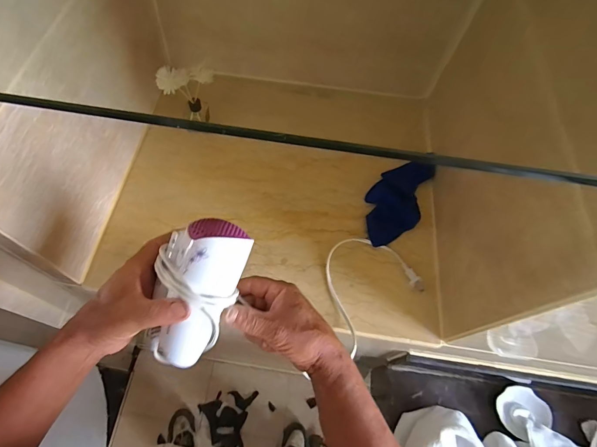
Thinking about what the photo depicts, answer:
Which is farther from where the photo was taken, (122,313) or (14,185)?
(14,185)

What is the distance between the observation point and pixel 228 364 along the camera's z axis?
1.347 m

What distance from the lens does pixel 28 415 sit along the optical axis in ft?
1.034

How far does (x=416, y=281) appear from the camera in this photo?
592 mm

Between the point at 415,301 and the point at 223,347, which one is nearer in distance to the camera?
the point at 415,301

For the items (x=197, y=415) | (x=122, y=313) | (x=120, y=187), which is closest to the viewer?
(x=122, y=313)

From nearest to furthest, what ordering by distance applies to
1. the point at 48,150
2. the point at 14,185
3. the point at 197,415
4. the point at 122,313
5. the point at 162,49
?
the point at 122,313
the point at 14,185
the point at 48,150
the point at 162,49
the point at 197,415

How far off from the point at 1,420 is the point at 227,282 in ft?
0.816

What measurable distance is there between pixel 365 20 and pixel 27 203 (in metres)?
0.668

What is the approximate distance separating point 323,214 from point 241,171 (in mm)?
186

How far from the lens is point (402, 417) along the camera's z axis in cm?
68.8

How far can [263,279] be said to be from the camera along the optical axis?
420 mm

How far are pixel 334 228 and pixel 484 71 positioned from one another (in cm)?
35.0

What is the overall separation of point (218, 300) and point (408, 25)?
65.5 cm

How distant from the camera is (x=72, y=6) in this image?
1.493 feet

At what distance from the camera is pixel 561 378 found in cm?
65.9

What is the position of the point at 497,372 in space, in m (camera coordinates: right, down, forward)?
(0.364, 0.277, 0.681)

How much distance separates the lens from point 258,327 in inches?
14.66

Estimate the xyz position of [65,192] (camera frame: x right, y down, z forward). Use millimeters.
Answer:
(-350, -47, 481)

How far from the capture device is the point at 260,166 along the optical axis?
69.5 cm

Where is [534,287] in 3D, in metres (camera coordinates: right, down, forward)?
(0.254, 0.070, 0.405)

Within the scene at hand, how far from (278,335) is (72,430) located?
0.777 metres

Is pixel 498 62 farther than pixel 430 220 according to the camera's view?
No
